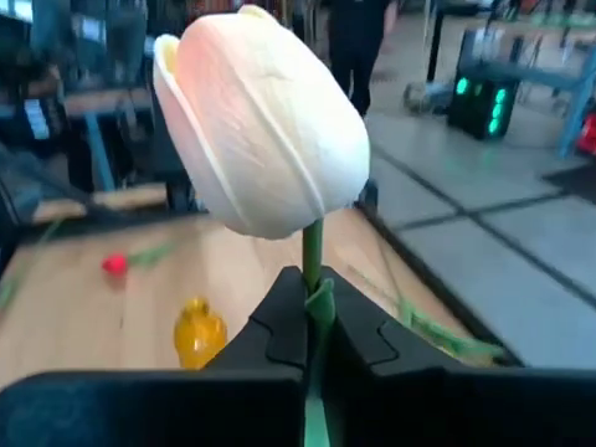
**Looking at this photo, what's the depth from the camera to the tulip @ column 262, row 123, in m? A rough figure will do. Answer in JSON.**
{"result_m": 0.08}

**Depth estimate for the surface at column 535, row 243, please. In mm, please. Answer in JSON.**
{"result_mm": 2230}

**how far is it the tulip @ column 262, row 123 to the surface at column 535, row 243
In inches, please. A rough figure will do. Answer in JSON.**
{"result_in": 98}

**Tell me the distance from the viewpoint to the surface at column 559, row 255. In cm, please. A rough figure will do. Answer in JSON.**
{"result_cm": 215}

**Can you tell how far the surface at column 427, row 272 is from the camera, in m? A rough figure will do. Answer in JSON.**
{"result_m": 0.69}

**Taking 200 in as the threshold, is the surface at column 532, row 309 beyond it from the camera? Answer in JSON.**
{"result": false}

